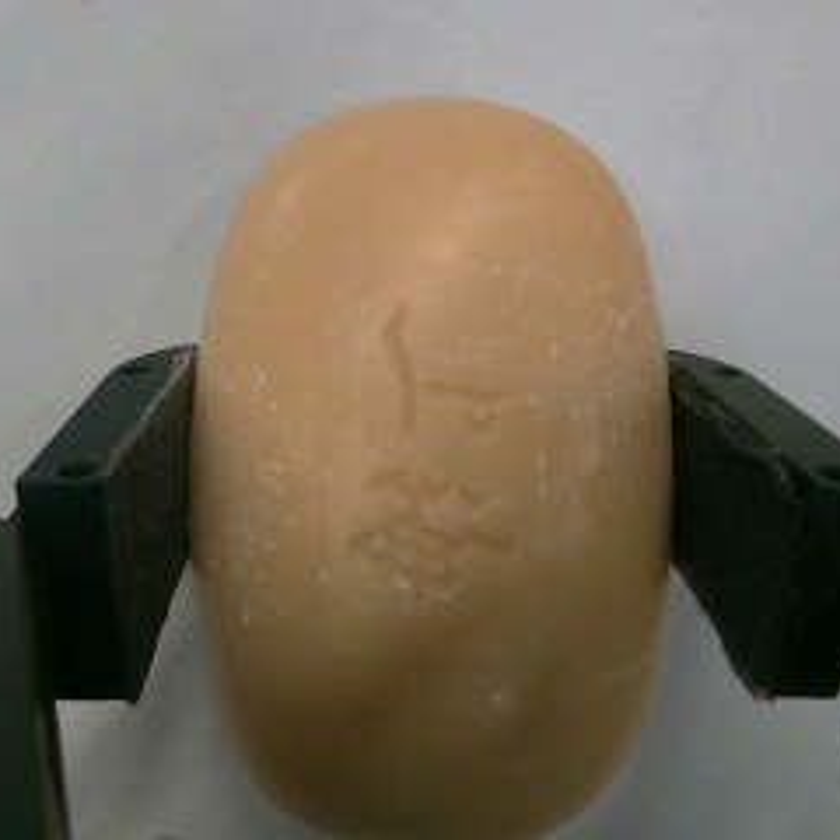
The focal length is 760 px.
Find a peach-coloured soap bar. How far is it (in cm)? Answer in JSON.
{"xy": [432, 453], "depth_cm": 8.0}
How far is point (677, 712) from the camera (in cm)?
10.9
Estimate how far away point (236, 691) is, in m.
0.087
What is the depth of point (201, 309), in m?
0.116
